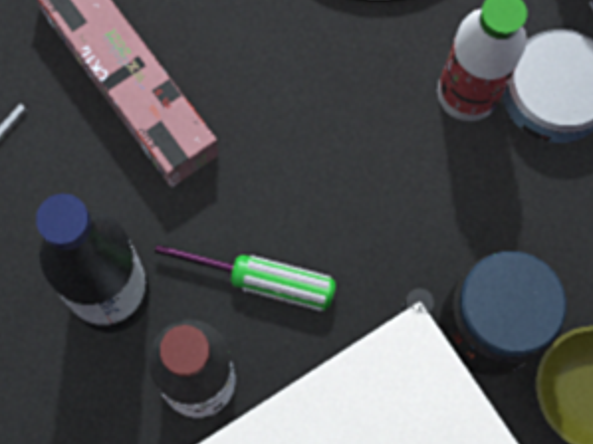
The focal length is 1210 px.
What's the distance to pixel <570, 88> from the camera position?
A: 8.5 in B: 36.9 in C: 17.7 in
B
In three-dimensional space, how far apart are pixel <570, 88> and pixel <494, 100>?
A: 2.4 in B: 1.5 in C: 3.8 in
A
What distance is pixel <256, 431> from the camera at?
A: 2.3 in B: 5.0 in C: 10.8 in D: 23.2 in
D
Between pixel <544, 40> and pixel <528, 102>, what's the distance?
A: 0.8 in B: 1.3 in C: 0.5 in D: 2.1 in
D
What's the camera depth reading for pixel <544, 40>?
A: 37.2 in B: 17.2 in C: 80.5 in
A
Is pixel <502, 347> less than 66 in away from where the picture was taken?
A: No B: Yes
B
